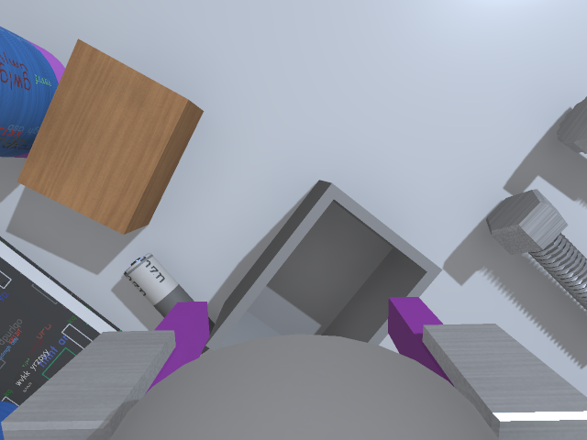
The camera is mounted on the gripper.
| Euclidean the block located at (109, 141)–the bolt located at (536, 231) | 0.222 metres |
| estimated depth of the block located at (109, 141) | 0.160 metres |
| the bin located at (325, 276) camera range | 0.203 metres |
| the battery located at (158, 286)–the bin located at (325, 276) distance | 0.097 metres |
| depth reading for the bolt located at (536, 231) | 0.174 metres |
